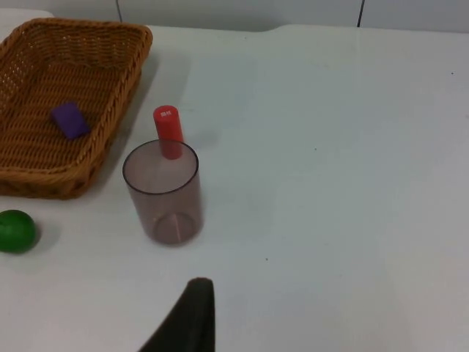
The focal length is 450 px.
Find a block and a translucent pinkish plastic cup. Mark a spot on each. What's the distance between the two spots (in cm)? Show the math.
Block: pixel (67, 116), depth ≈ 55.0 cm
Translucent pinkish plastic cup: pixel (163, 185), depth ≈ 46.5 cm
Offset across the image ≈ 15.5 cm
Depth offset = 55.0 − 46.5 = 8.5 cm
Straight-line distance = √(offset across the image² + depth offset²) = √(15.5² + 8.5²) = 17.7 cm
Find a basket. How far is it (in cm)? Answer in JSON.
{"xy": [57, 61], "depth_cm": 67.5}
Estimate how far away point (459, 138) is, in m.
0.560
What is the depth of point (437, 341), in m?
0.393
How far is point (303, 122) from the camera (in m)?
0.588
